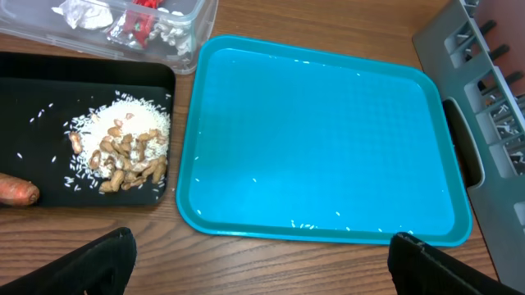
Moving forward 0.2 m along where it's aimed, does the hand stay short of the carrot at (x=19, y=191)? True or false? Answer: false
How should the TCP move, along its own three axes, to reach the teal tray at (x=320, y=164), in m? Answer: right by 0.082; down by 0.117; forward by 0.262
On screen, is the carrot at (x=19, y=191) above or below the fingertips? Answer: above
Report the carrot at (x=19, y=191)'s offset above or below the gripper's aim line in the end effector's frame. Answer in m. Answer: down by 0.086
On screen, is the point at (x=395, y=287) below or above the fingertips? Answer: below
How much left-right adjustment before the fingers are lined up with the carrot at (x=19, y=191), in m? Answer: left by 0.248
